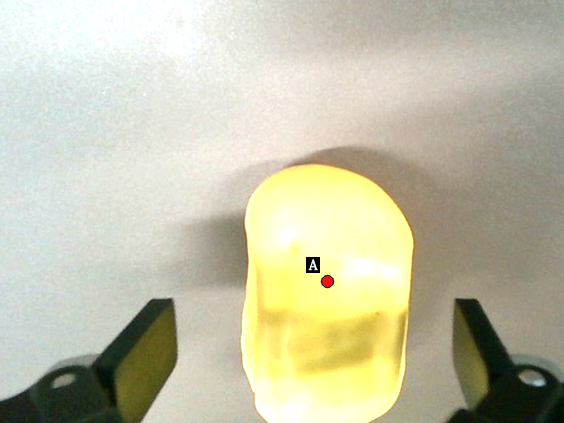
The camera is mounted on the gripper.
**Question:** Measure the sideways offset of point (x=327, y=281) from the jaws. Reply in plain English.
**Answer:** Looks like 5 millimetres to the right.

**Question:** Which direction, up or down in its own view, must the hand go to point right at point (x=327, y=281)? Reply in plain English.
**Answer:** Up in the wrist-cam view.

